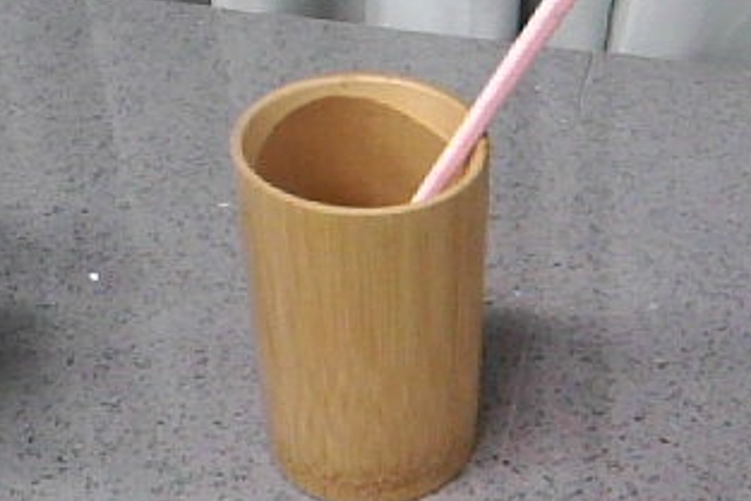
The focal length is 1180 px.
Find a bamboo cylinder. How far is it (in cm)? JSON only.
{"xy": [363, 279], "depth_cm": 34.4}
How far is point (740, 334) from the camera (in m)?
0.499
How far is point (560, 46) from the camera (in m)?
0.696
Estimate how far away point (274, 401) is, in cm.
40.5
